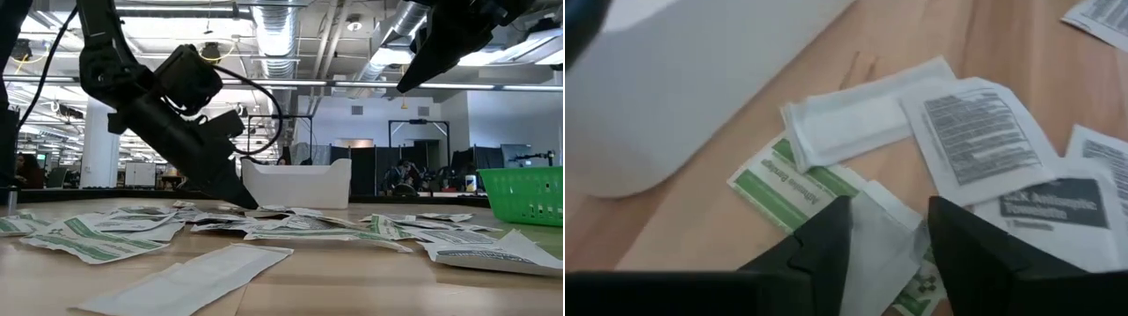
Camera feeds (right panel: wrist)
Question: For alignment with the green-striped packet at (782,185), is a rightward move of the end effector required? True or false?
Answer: false

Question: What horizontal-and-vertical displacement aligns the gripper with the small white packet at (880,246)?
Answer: left 4 mm, then down 7 mm

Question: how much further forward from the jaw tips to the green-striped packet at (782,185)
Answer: about 6 mm

